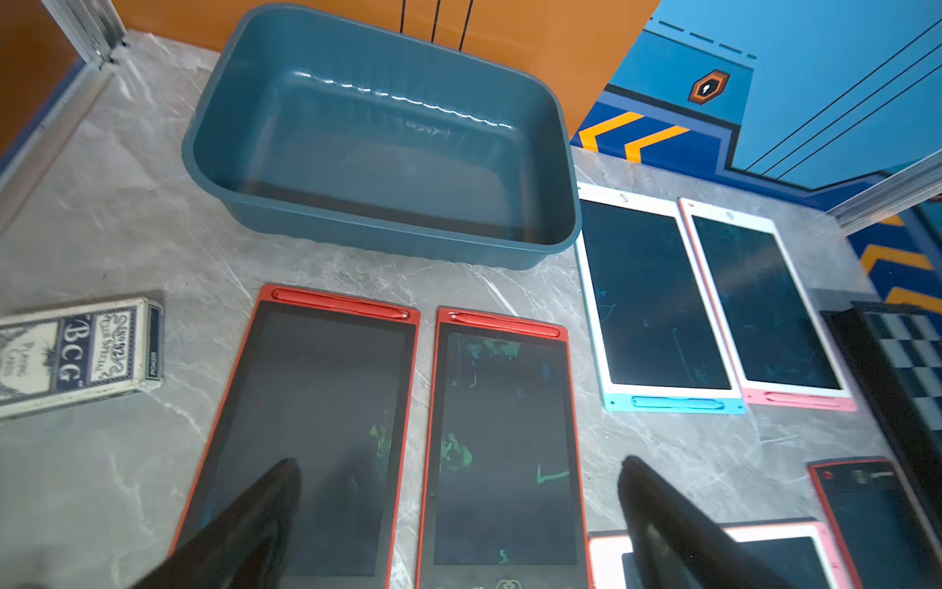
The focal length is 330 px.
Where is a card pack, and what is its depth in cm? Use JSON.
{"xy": [77, 351], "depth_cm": 22.7}
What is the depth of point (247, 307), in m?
0.28
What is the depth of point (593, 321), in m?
0.37
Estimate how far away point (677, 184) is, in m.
0.53
